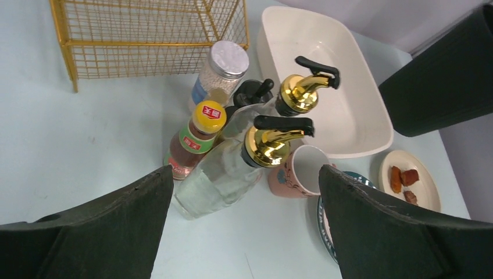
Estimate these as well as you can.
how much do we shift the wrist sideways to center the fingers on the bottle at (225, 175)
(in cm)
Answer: Left: 2 centimetres.
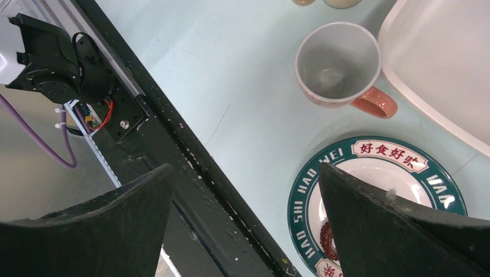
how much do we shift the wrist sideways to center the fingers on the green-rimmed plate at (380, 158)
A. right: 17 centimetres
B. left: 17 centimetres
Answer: A.
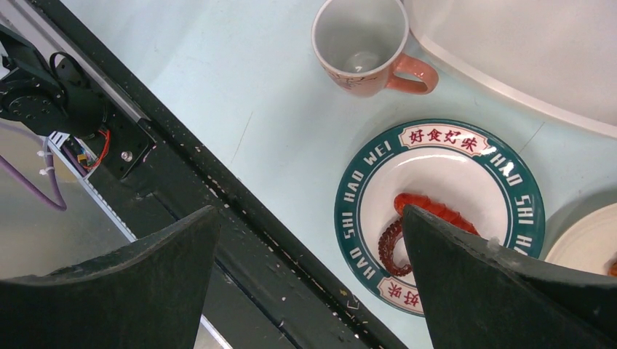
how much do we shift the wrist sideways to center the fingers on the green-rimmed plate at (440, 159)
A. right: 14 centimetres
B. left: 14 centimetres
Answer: A.
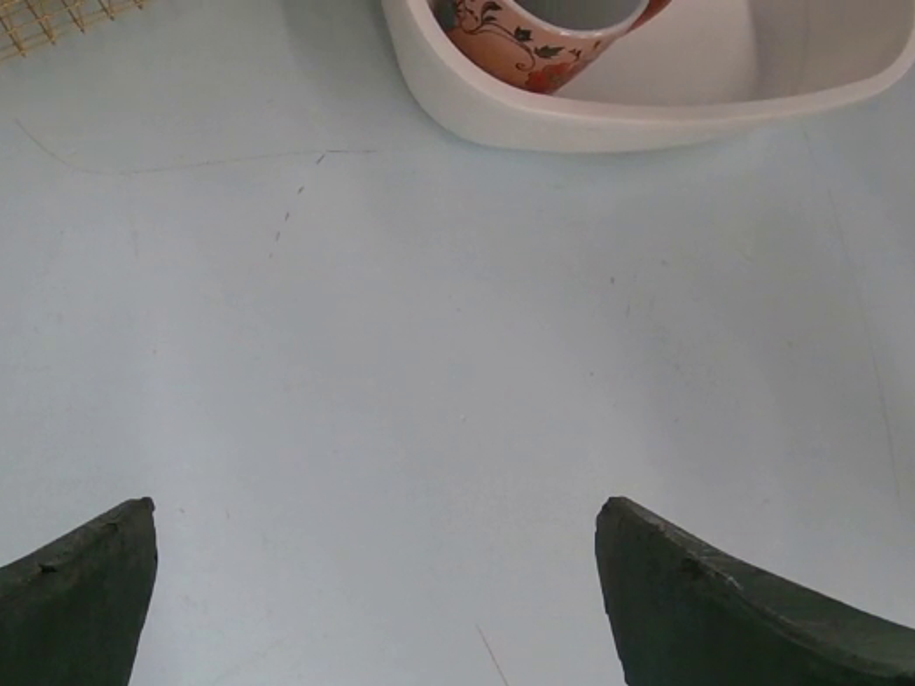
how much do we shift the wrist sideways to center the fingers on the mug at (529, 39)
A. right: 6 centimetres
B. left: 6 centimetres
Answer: A.
